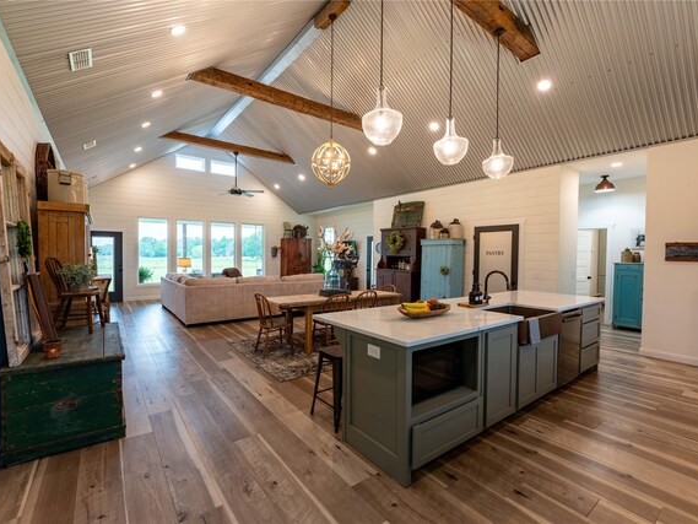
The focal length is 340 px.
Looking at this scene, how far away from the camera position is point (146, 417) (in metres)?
2.93

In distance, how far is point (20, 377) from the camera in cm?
224

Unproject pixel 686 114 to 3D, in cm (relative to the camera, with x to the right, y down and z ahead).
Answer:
(428, -187, 437)

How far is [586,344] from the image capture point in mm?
3972

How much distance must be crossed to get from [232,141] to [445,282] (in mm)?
7556

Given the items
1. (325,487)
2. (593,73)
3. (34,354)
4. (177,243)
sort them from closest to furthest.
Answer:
(325,487), (34,354), (593,73), (177,243)

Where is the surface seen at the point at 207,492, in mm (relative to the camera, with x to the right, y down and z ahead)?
(-864, 1408, 2039)

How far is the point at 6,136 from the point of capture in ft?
8.69

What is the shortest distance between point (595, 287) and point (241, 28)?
8.34m

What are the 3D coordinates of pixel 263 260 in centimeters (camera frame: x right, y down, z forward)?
(-321, -5, 1246)

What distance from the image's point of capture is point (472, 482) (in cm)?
217

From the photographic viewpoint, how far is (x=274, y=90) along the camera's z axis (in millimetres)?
5629

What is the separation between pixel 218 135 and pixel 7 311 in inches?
358

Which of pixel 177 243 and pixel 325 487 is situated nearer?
pixel 325 487

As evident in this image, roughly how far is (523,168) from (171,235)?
9909mm

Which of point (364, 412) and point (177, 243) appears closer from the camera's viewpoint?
point (364, 412)

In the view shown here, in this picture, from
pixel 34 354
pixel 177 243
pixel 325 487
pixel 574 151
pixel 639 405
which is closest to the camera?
pixel 325 487

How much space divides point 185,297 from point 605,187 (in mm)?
7858

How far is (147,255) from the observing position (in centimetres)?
1028

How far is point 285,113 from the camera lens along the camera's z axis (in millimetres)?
7797

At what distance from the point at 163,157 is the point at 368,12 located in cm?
850

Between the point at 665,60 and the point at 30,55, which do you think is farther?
the point at 665,60

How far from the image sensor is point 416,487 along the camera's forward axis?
2115mm
